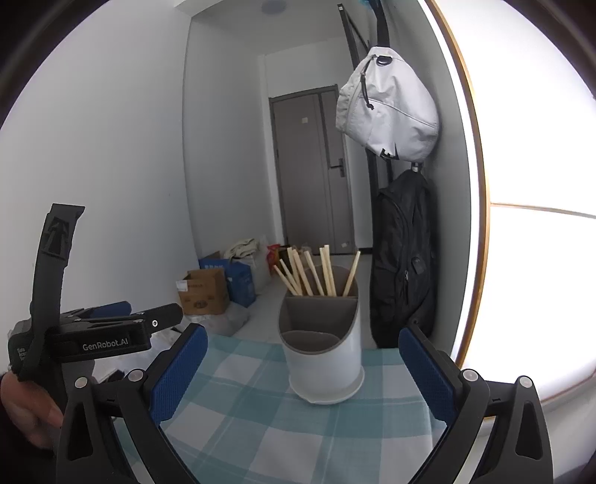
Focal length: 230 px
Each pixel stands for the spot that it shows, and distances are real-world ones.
The Euclidean distance from the spot at (290,115) to the spot at (330,308) measures 271.7 cm.
Of the spot at (184,341) and the spot at (207,236), the shallower in depth is the spot at (184,341).
The spot at (290,115) lies at roughly 235.7 cm from the camera.
